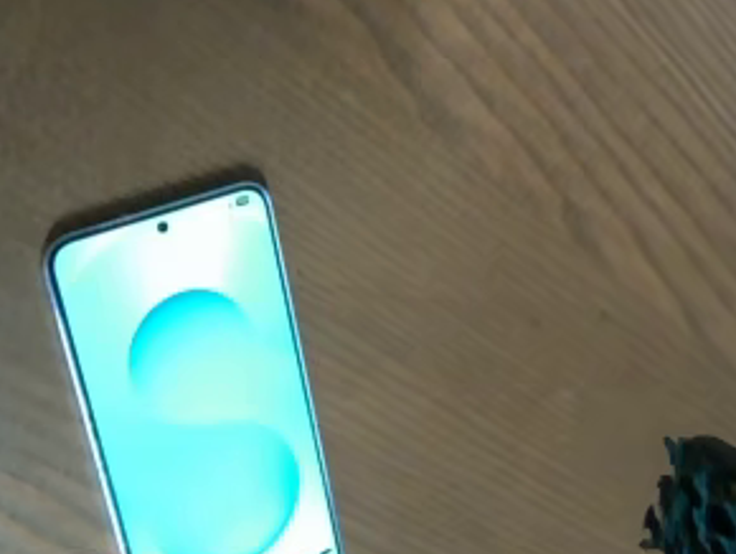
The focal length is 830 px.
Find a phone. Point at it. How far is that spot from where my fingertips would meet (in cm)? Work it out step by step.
Where the fingertips would meet: pixel (257, 484), depth ≈ 9.5 cm
Phone: pixel (171, 301), depth ≈ 24.3 cm
Ahead = object depth − fingertip depth = 24.3 − 9.5 = 14.8 cm
Right of the fingertips ≈ -2.7 cm
Down from the fingertips ≈ -0.2 cm
Distance = √(ahead² + right² + down²) = √(14.8² + (-2.7)² + (-0.2)²) = 15.0 cm
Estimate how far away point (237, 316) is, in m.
0.25
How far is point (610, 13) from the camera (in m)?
0.33
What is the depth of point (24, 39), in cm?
22.5
